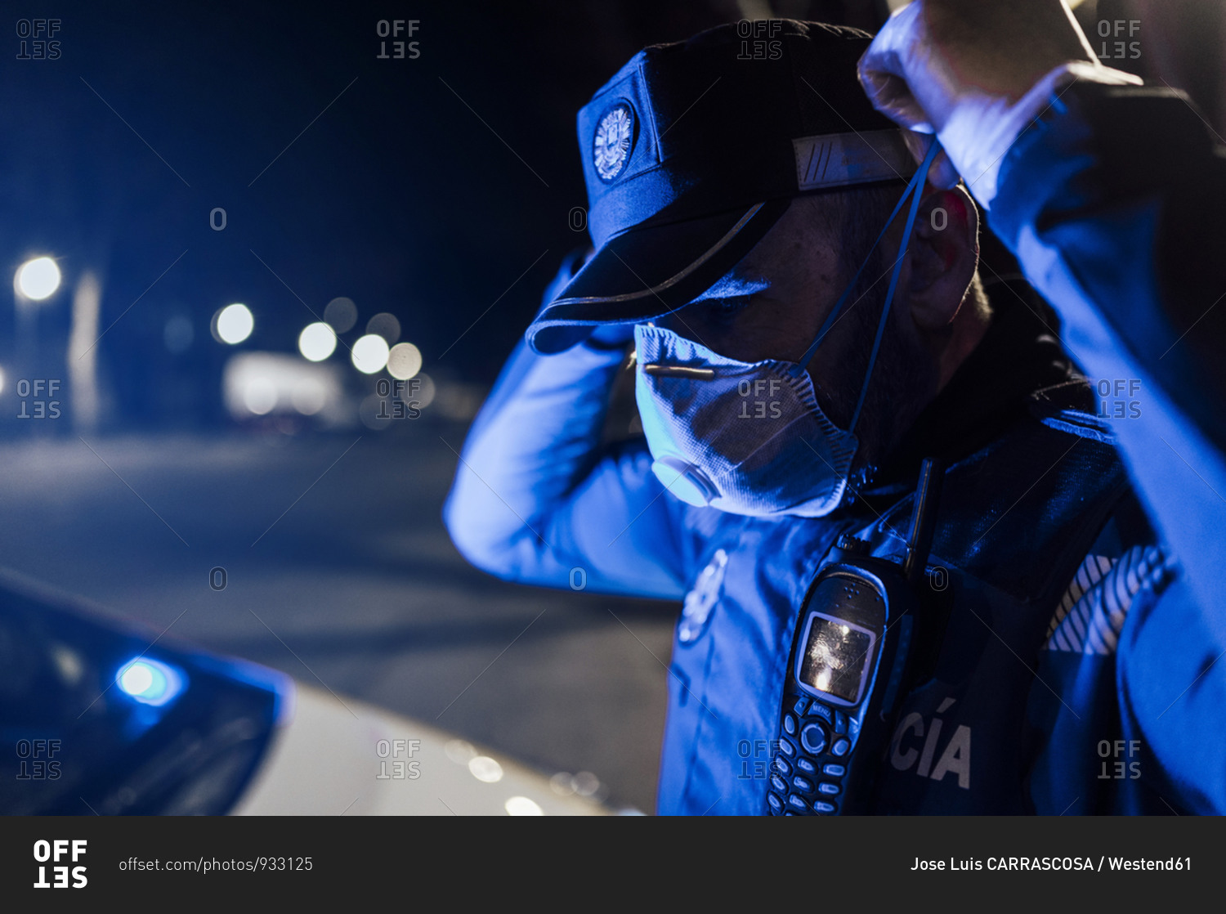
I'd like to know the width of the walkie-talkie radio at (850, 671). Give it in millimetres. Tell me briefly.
The physical width of the walkie-talkie radio at (850, 671) comes out to 56 millimetres.
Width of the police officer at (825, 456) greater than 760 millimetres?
No.
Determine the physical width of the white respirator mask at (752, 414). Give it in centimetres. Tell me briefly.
The white respirator mask at (752, 414) is roughly 14.0 centimetres across.
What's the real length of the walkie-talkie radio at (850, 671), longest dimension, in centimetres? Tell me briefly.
Physically, the walkie-talkie radio at (850, 671) is about 18.2 centimetres in length.
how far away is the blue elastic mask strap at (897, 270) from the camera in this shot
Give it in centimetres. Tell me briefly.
The range from the camera to the blue elastic mask strap at (897, 270) is 43.4 centimetres.
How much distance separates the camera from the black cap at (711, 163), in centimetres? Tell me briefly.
The black cap at (711, 163) appears at a camera distance of 42.8 centimetres.
